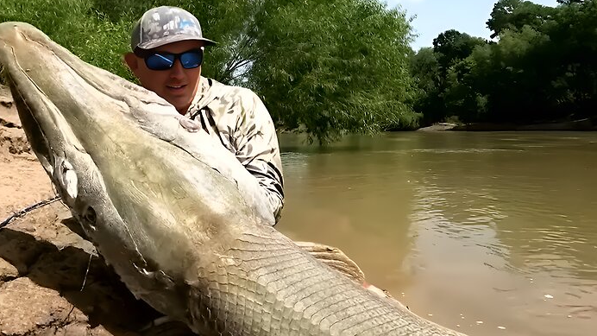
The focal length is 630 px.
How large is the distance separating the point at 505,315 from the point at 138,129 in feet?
8.09

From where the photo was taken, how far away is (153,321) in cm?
257

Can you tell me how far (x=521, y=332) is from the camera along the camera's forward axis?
3544 millimetres

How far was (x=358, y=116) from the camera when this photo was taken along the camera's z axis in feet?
61.0

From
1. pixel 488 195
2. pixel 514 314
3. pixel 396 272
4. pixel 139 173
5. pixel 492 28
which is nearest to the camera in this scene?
pixel 139 173

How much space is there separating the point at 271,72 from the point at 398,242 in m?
11.7

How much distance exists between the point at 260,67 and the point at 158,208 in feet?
50.7

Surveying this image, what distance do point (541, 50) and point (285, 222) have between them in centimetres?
4191

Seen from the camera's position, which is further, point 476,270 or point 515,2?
point 515,2

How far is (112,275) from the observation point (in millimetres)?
2929

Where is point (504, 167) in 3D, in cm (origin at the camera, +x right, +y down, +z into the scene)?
(428, 0, 1414)

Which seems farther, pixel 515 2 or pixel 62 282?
pixel 515 2

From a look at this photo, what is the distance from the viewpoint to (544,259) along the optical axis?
532 cm

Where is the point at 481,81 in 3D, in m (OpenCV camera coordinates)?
(13.17, -6.25, 48.89)

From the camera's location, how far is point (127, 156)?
244cm

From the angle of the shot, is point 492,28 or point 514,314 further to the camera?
point 492,28

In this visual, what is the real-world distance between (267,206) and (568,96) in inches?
1709

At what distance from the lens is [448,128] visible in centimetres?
4784

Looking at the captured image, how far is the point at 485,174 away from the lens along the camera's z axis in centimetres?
1242

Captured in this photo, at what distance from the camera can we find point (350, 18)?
19827mm

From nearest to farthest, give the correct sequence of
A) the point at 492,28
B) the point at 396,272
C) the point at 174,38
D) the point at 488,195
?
the point at 174,38 → the point at 396,272 → the point at 488,195 → the point at 492,28

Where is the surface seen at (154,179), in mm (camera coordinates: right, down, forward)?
(-556, 43, 2401)

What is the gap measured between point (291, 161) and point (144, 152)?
13.3m
